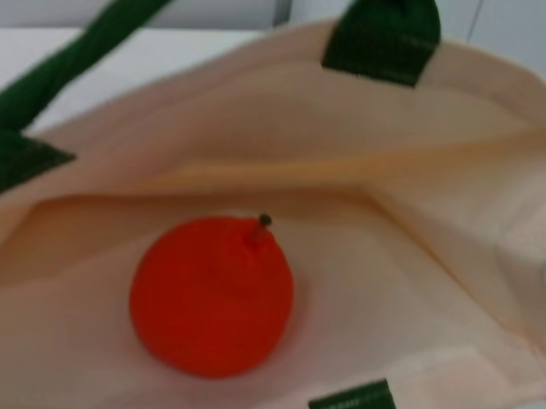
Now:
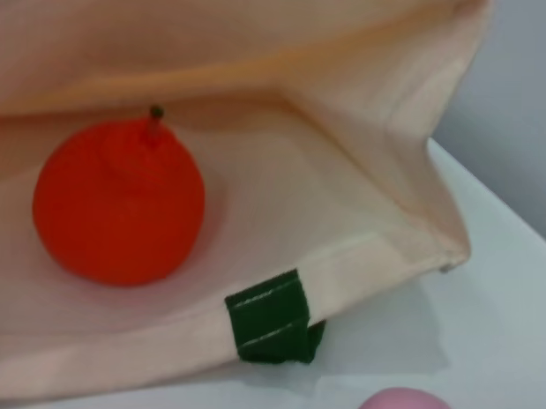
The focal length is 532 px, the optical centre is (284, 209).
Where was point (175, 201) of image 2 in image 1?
[268, 298]
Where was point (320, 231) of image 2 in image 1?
[410, 340]
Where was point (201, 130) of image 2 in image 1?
[287, 219]
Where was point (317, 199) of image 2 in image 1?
[406, 304]
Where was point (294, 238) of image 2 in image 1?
[381, 344]
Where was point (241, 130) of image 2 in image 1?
[327, 222]
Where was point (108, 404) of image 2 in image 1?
out of view
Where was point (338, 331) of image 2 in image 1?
out of view
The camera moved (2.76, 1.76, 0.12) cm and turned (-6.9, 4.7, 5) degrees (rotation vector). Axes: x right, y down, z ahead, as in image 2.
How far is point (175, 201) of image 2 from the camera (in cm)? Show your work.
In image 1: (268, 298)
Lens distortion: small
Corrected for the turn = (268, 298) rotated by (6.9, -4.7, -5) degrees = (230, 236)
Shift in x = 230 − 175 = 55 px
Pixels from centre = 230 − 284 = -54 px
Depth = (focal length × move right − pixels from centre × move ahead) ÷ shift = (532 × 2.76 − (-54) × 0.12) ÷ 55 = (1468.32 − (-6.48)) ÷ 55 = 1474.8 ÷ 55 = 26.8 cm
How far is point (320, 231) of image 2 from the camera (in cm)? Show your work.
In image 1: (410, 340)
Lens distortion: small
Corrected for the turn = (410, 340) rotated by (6.9, -4.7, -5) degrees = (370, 263)
Shift in x = 370 − 320 = 50 px
Pixels from centre = 370 − 284 = 86 px
Depth = (focal length × move right − pixels from centre × move ahead) ÷ shift = (532 × 2.76 − 86 × 0.12) ÷ 50 = (1468.32 − 10.32) ÷ 50 = 1458 ÷ 50 = 29.2 cm
